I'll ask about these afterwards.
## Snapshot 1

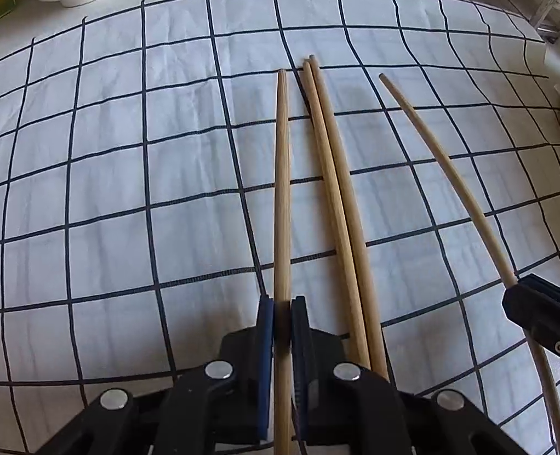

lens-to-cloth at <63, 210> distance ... 15.0 cm
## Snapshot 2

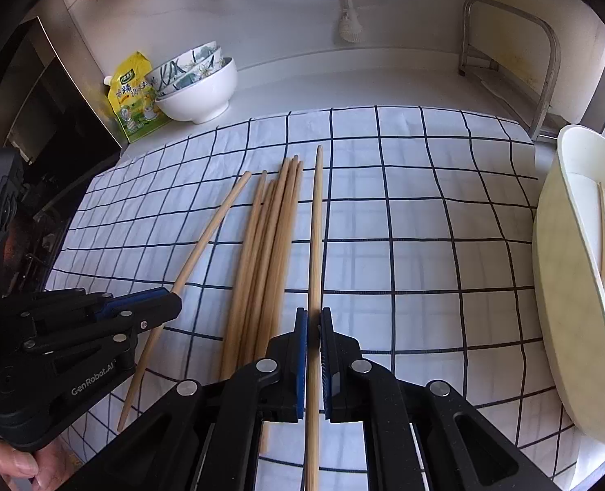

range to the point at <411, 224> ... 17.4 cm
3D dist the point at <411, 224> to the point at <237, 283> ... 13.4 cm
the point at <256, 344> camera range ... 14.9 cm
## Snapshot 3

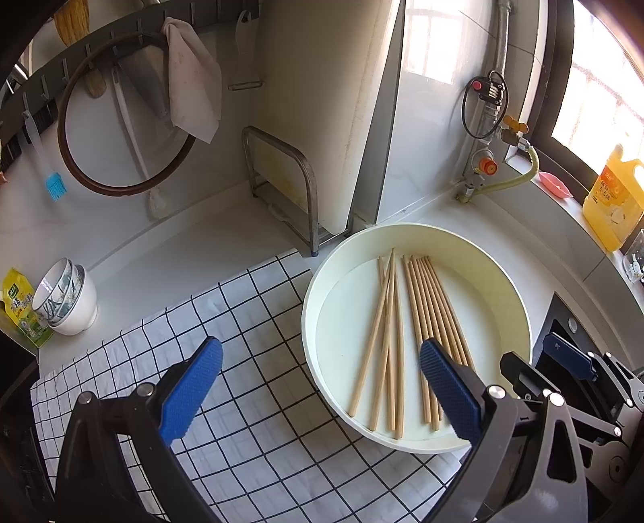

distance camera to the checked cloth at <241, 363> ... 29.0 cm
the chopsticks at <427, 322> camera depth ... 29.3 cm
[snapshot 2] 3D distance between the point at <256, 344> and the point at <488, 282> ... 16.4 cm
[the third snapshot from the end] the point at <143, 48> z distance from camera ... 18.7 cm
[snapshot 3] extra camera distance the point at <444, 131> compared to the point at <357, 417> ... 9.7 cm
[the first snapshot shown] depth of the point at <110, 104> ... 17.4 cm
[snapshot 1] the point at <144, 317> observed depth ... 13.7 cm
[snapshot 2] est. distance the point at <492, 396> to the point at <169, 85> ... 45.8 cm
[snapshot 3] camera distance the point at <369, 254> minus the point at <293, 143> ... 5.2 cm
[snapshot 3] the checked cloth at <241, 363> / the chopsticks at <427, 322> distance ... 24.4 cm
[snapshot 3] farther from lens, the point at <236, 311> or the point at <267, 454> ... the point at <236, 311>
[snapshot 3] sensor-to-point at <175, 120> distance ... 23.3 cm
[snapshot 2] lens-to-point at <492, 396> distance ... 10.0 cm
